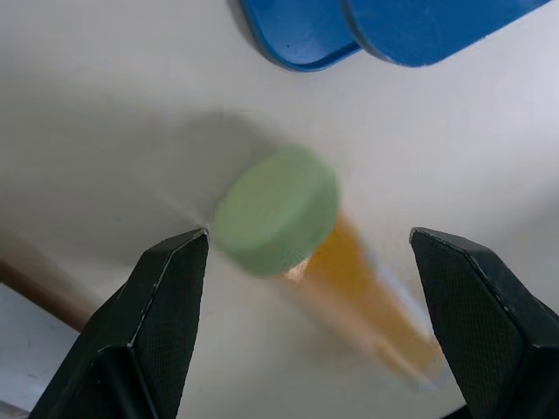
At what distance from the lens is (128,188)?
0.302ft

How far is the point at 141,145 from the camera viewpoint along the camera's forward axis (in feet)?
0.294

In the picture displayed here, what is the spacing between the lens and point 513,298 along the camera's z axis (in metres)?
0.064

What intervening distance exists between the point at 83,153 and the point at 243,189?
43mm

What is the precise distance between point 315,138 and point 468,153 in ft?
0.228

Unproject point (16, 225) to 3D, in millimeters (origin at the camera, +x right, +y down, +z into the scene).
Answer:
(-66, 4, 86)

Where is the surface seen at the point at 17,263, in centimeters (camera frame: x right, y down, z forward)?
(-6.9, 1.4, 9.0)

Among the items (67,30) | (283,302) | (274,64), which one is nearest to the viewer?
(67,30)

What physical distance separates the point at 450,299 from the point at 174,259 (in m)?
0.065

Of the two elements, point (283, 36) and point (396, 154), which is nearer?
point (283, 36)

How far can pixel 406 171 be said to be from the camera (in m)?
0.124

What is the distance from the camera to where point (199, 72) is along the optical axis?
8.9 cm

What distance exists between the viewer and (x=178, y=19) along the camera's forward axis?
0.082 m

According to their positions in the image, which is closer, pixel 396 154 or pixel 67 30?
pixel 67 30

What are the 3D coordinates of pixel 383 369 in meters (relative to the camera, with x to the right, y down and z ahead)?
(0.048, 0.073, 0.158)

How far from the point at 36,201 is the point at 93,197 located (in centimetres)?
1.3

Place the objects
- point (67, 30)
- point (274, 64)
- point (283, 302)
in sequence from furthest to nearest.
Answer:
point (283, 302)
point (274, 64)
point (67, 30)

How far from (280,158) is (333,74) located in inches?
1.15

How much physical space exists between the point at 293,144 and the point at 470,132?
75mm

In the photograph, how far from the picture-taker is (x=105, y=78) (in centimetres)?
8.1

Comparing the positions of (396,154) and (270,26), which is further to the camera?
(396,154)

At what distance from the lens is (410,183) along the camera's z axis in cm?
12.7

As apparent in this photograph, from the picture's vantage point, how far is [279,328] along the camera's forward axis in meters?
0.125
